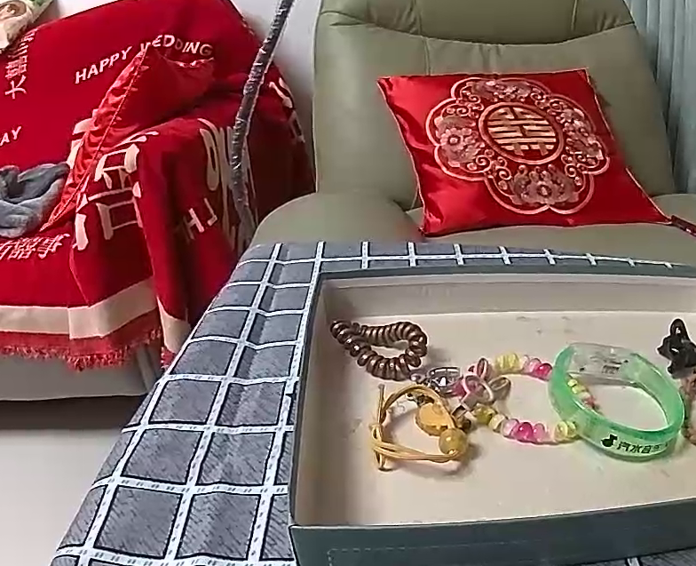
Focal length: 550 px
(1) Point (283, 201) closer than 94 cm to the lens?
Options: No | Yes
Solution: No
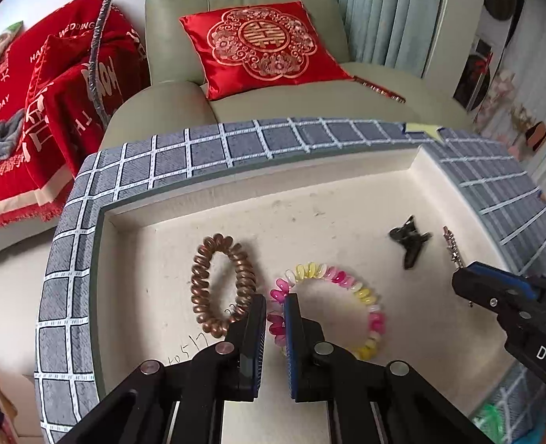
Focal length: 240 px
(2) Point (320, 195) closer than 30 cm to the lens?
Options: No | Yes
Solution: Yes
